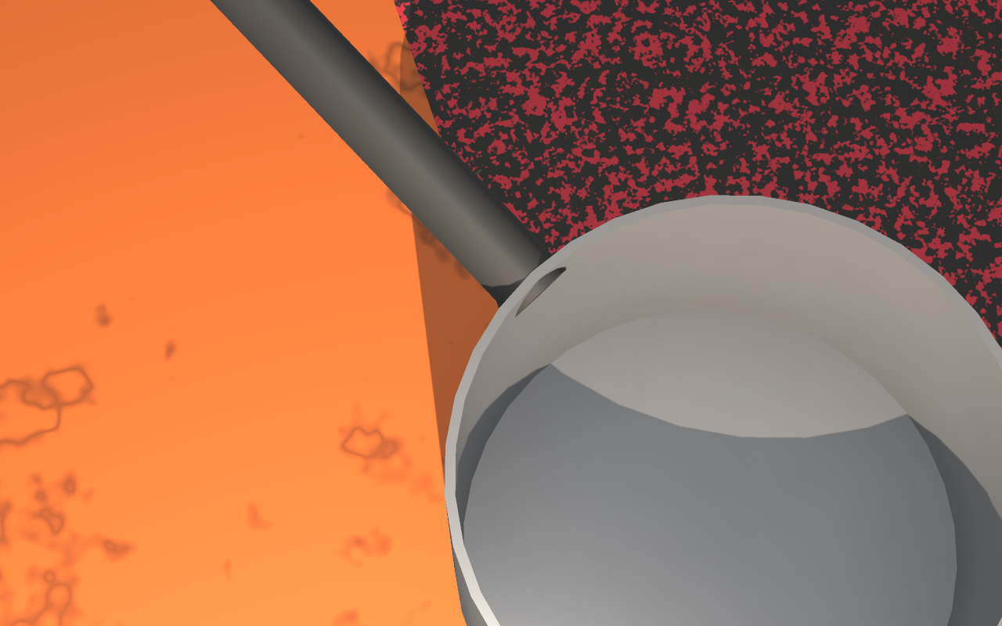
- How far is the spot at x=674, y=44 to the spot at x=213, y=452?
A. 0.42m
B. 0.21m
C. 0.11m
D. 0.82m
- B.
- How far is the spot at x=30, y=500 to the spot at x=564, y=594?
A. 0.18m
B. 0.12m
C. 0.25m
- A.
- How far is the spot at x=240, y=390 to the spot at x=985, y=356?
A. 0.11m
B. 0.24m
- B.
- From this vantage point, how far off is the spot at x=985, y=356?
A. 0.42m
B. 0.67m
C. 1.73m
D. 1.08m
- B.
